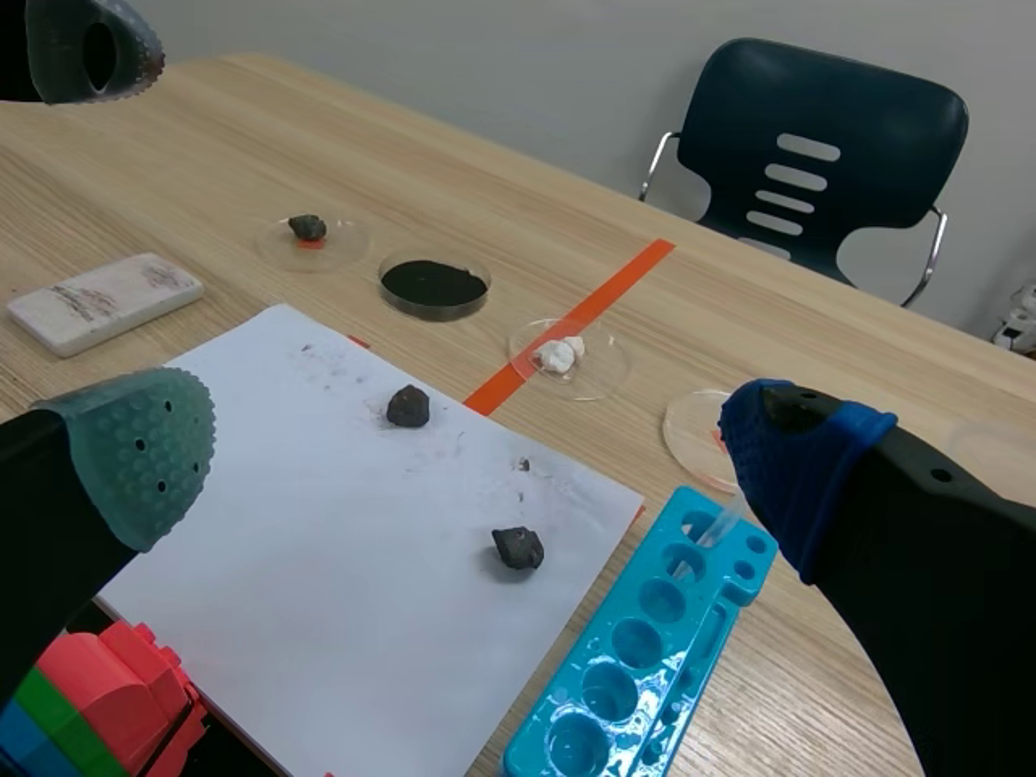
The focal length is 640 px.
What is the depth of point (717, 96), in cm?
116.1
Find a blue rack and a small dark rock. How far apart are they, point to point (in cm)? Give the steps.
Blue rack: pixel (612, 713), depth ≈ 22.1 cm
Small dark rock: pixel (520, 549), depth ≈ 32.3 cm
Difference across the image ≈ 4.6 cm
Depth difference = 32.3 - 22.1 = 10.2 cm
Distance = √(difference across the image² + depth difference²) = √(4.6² + 10.2²) = 11.2 cm
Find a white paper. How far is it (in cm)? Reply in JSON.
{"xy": [332, 591], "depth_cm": 30.9}
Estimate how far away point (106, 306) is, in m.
0.424
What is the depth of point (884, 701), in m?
0.309
